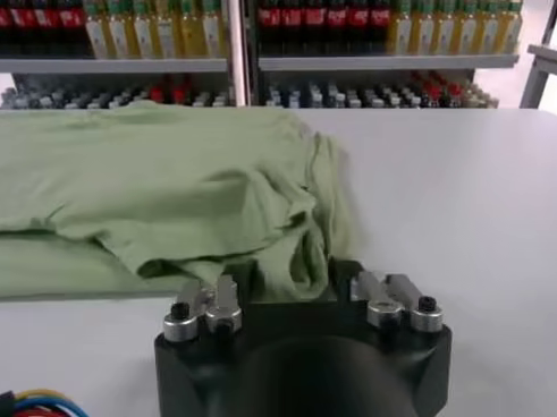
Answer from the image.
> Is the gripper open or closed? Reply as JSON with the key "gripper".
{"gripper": "open"}
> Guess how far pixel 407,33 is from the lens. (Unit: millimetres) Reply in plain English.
The camera is separated from pixel 407,33 by 1209 mm.
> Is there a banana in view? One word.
No
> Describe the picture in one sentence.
A black gripper faces a rumpled pale green cloth on a white table, with shelves of bottled drinks behind it.
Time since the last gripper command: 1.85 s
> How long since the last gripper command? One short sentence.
The last gripper command was 1.85 s ago.
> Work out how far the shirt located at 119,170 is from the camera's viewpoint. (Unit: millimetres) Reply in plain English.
The camera sees the shirt located at 119,170 at a depth of 348 mm.
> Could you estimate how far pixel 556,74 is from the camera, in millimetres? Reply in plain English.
The camera is separated from pixel 556,74 by 990 mm.
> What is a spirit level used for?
Checking that a surface is level
